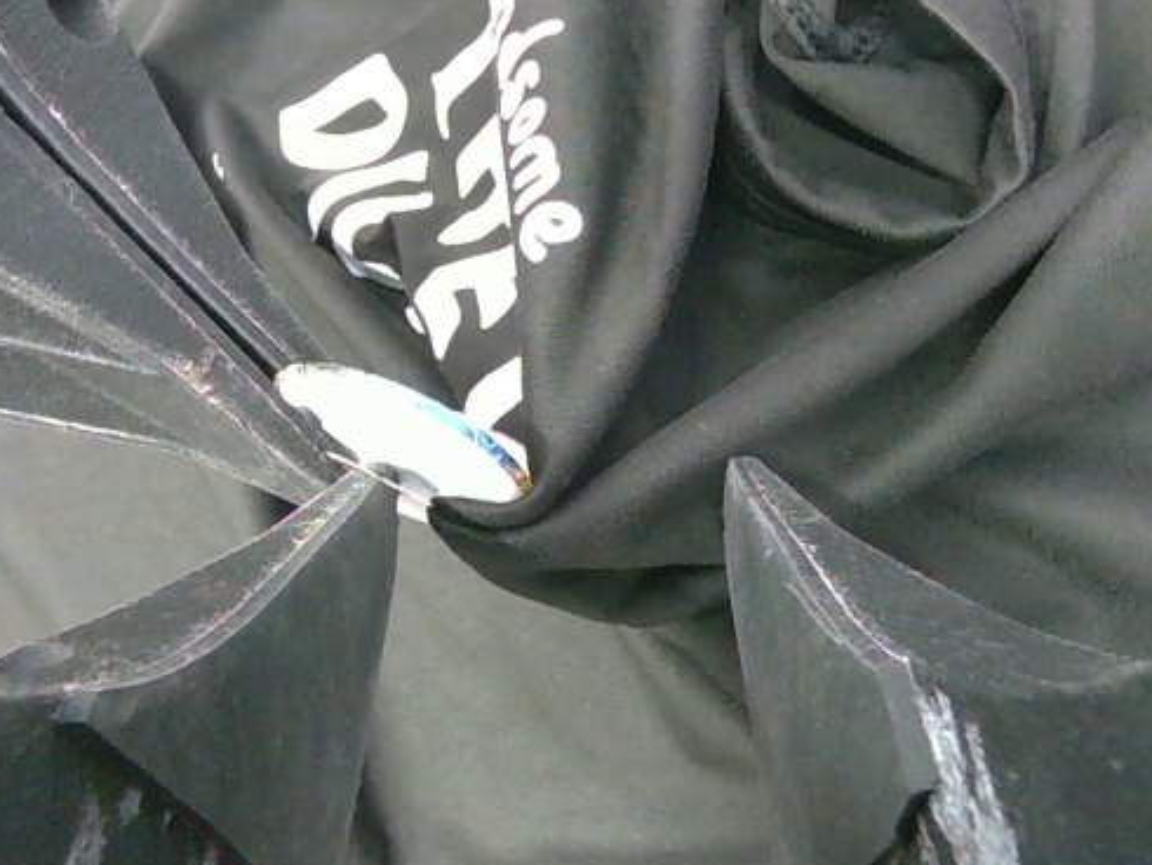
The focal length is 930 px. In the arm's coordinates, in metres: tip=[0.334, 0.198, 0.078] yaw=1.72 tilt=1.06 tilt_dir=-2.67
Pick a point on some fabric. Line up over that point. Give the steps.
Fabric: at (927, 200)
Spot straight below the gripper: (559, 481)
Gap right in the picture: about 0.050 m
Gap up in the picture: about 0.051 m
Picture right, in the arm's axes = (cos(yaw), sin(yaw)) = (cos(1.72), sin(1.72)) = (-0.149, 0.989)
Picture up, in the arm's axes = (-sin(yaw), cos(yaw)) = (-0.989, -0.149)
Move = gap right * picture right + gap up * picture up = 0.050 * (-0.149, 0.989) + 0.051 * (-0.989, -0.149) = (-0.058, 0.042) m
Target = tip + move = (0.334, 0.198) + (-0.058, 0.042) = (0.276, 0.240) m
Length of the move = sqrt((-0.058)^2 + 0.042^2) = 0.072 m
Lined up to begin with (within 0.02 m)? 0.072 >= 0.02, so no
